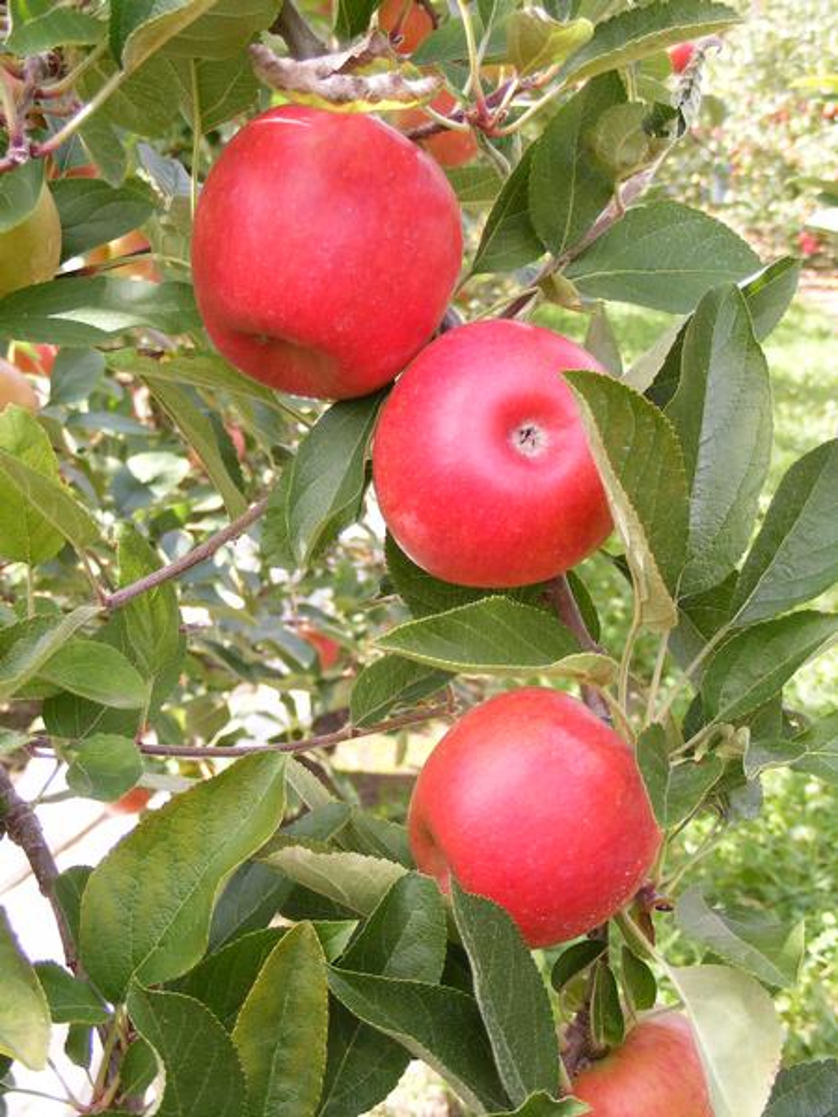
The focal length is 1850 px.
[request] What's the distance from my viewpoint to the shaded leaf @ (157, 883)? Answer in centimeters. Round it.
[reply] 48cm
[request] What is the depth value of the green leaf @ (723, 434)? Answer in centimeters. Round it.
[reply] 52cm
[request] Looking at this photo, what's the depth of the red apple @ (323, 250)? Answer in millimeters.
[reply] 511mm
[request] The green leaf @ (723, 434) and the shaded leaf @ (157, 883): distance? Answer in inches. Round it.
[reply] 8in
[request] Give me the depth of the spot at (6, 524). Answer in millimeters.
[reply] 544mm
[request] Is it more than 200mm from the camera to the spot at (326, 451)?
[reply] yes
